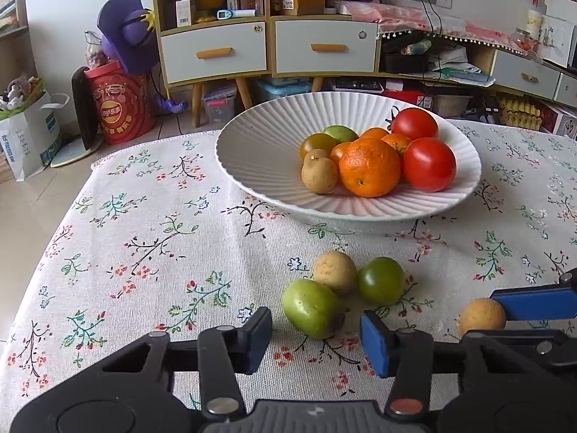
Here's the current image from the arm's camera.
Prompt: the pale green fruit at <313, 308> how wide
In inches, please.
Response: Best guess: 1.3 in.

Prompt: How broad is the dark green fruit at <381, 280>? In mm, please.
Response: Close to 26 mm.

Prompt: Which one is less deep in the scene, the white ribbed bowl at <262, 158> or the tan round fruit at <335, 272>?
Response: the tan round fruit

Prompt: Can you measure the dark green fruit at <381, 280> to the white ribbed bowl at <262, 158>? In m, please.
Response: It's about 0.133 m.

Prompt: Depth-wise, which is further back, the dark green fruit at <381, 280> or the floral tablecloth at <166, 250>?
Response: The more distant is the floral tablecloth.

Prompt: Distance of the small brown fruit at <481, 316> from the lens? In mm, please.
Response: The small brown fruit at <481, 316> sits about 130 mm away.

